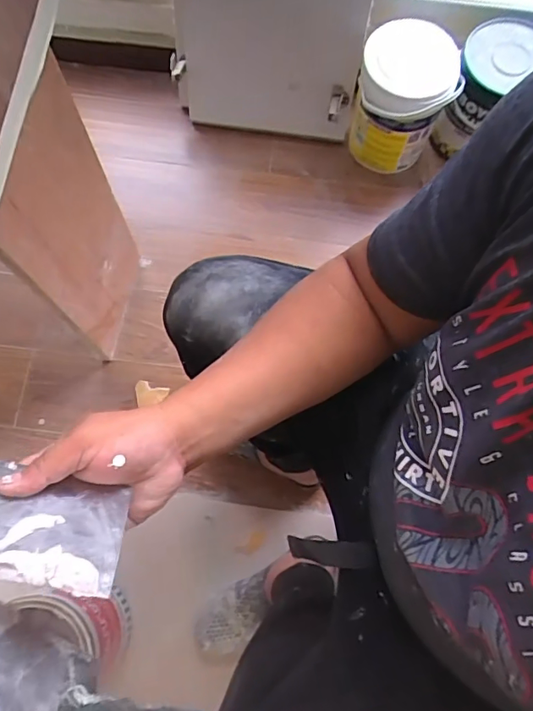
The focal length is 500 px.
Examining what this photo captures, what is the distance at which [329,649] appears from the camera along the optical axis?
17.98 inches

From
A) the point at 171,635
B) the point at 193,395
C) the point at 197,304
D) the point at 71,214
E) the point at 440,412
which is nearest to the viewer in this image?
the point at 440,412

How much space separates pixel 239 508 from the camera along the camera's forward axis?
86.6 cm

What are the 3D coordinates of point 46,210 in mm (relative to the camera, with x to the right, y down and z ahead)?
(-268, -177, 606)

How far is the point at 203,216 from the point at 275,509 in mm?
593

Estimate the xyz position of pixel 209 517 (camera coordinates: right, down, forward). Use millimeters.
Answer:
(-99, 280, 859)

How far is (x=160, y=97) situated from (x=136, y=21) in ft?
0.482

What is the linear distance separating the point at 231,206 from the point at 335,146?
257mm

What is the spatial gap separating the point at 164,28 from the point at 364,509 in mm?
1050

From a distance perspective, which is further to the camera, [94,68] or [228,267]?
[94,68]

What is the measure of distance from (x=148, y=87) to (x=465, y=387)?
3.424ft

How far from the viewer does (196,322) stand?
49.1 centimetres

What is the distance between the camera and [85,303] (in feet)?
2.523

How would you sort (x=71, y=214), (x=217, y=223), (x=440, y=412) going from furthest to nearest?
(x=217, y=223), (x=71, y=214), (x=440, y=412)

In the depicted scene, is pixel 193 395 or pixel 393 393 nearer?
pixel 193 395

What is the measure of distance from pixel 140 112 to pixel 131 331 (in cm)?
49.6

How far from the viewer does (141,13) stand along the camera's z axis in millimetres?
1011

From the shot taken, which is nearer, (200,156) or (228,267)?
(228,267)

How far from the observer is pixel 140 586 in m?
0.819

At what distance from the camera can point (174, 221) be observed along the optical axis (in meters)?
1.015

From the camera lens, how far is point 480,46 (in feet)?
2.824

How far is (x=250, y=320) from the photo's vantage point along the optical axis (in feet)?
1.580

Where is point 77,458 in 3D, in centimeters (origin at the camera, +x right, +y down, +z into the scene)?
(-13.0, 7.1, 34.3)
